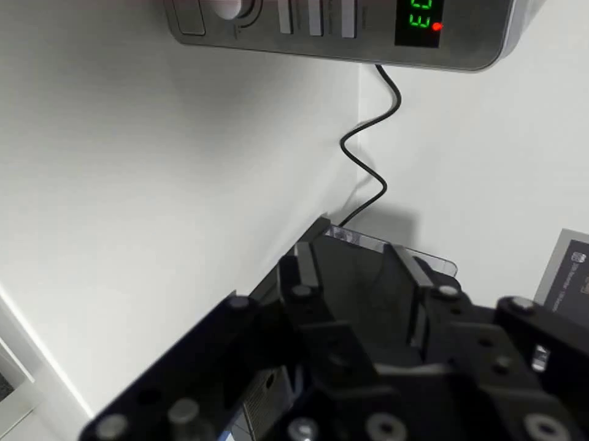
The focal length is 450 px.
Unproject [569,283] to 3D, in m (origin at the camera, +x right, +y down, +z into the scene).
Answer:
(0.412, 0.094, 0.693)

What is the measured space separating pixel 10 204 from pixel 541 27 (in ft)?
1.940

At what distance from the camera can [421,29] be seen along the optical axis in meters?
0.233

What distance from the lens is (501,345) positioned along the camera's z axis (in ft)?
0.340

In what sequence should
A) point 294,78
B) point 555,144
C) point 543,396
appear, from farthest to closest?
point 555,144, point 294,78, point 543,396

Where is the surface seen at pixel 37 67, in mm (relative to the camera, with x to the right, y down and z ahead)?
(-163, -97, 279)

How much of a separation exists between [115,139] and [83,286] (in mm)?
121

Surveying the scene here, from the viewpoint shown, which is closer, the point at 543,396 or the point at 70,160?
the point at 543,396

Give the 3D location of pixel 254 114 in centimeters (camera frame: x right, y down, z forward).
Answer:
(-4.4, -11.5, 48.6)

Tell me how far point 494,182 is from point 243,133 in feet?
1.328

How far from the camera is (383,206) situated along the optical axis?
81.0 centimetres

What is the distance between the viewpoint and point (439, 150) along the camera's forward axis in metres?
0.701

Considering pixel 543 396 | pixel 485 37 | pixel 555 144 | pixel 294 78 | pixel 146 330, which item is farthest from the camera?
pixel 555 144

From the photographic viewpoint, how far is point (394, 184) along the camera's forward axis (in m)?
0.774

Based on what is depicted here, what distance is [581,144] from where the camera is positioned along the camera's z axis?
0.593 metres

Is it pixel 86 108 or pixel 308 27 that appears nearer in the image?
pixel 308 27

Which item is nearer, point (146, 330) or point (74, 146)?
point (74, 146)

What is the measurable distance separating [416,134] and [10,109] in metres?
0.573

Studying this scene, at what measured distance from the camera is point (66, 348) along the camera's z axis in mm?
359

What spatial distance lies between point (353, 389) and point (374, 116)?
2.220 feet

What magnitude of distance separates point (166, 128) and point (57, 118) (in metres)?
0.099

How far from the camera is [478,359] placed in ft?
0.323

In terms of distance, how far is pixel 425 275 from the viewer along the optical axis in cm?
14.7
